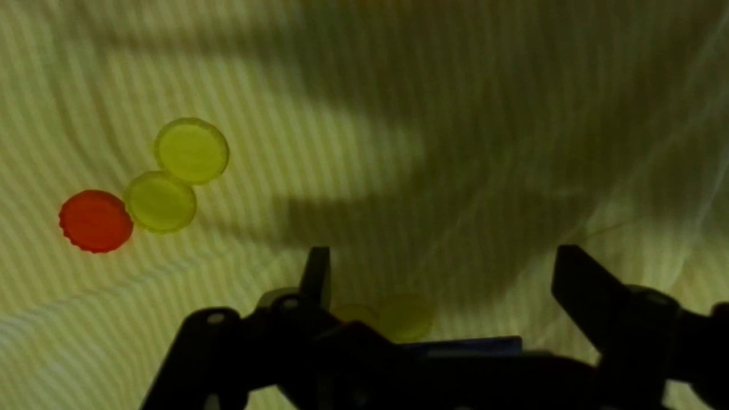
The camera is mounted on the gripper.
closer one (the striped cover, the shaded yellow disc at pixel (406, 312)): The striped cover
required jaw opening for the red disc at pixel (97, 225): 3.4 cm
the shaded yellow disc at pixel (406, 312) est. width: 3.2 cm
